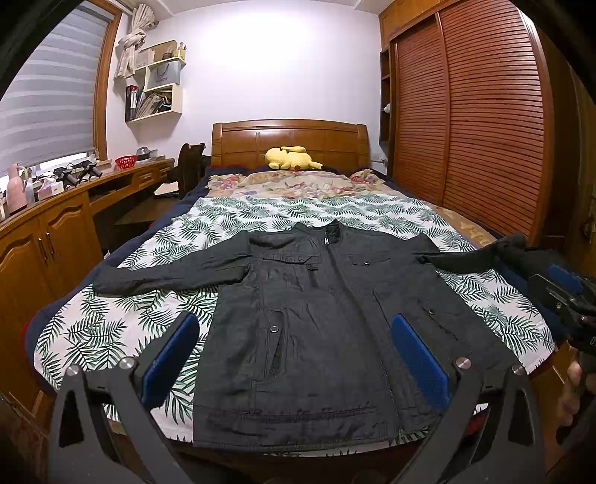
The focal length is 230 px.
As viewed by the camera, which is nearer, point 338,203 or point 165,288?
point 165,288

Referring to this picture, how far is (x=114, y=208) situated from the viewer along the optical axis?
3.754ft

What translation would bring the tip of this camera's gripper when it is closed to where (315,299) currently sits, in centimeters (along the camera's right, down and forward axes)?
(3.8, 6.7, 30.5)

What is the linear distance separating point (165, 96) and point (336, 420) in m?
2.37

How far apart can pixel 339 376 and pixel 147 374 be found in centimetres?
25.8

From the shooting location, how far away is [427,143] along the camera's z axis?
1227 mm

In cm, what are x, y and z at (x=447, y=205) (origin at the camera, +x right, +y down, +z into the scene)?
(88.4, -24.6, 110.8)

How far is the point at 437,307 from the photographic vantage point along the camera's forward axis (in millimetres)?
395

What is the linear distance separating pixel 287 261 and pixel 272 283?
0.379 ft

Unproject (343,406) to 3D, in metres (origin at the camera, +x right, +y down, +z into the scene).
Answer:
(0.056, 0.189, 0.221)

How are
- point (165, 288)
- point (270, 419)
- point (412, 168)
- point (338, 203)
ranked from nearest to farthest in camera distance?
point (270, 419) < point (165, 288) < point (338, 203) < point (412, 168)

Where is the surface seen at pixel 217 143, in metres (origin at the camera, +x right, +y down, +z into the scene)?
(-0.718, -0.946, 1.845)

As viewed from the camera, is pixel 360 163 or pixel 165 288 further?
pixel 360 163

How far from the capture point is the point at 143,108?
1.48 meters

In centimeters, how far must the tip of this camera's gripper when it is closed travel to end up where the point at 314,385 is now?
17.8

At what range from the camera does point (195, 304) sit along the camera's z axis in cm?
43.2

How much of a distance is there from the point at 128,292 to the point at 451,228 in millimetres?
1068

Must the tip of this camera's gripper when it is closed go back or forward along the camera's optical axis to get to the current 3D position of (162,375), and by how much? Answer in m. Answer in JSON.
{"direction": "back", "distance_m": 0.061}

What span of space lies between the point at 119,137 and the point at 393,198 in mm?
2290

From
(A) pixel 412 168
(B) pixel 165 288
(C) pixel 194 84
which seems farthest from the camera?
(C) pixel 194 84

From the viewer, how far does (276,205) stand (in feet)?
3.61

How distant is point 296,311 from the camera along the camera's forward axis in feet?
1.32

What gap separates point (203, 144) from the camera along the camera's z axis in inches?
59.83

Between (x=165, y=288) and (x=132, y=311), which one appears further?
(x=165, y=288)

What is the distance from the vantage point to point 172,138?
183.7 cm

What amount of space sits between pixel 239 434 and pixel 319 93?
2.35 metres

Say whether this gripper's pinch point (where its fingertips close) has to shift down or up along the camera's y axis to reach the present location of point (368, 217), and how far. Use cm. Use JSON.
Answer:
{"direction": "up", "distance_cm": 16.0}
